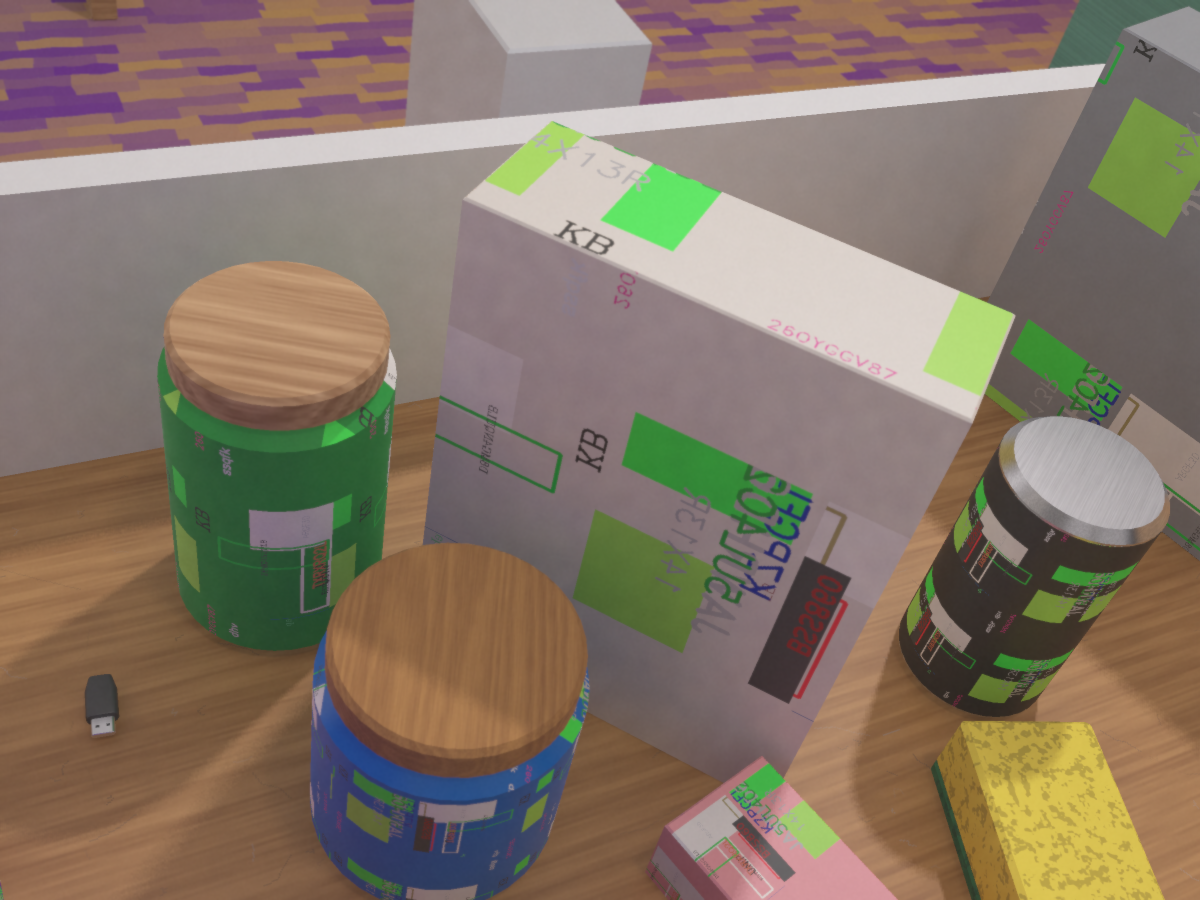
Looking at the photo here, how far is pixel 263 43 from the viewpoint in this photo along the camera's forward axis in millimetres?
2194

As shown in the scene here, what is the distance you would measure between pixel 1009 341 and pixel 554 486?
33.7 centimetres

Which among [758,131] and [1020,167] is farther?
[1020,167]

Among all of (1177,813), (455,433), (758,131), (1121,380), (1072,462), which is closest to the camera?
(455,433)

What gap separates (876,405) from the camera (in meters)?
0.35

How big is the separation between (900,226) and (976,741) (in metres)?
0.30

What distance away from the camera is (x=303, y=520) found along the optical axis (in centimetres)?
44.5

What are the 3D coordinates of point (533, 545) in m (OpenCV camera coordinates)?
(-0.024, 0.035, 0.459)

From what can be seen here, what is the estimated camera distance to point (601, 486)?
0.42 m

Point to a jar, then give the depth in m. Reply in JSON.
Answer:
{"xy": [444, 722], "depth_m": 0.377}

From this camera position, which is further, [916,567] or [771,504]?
[916,567]

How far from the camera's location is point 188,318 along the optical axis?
426 millimetres

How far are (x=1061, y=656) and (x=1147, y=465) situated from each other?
0.09 meters

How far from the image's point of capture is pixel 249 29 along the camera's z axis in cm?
221.9

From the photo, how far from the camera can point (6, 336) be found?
1.611 feet

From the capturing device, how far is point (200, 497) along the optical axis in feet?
1.45

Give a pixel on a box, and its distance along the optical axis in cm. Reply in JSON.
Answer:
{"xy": [694, 433], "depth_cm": 39.2}

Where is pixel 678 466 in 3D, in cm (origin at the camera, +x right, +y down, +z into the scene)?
(2.5, 0.5, 40.3)

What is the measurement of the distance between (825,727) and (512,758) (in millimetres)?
187
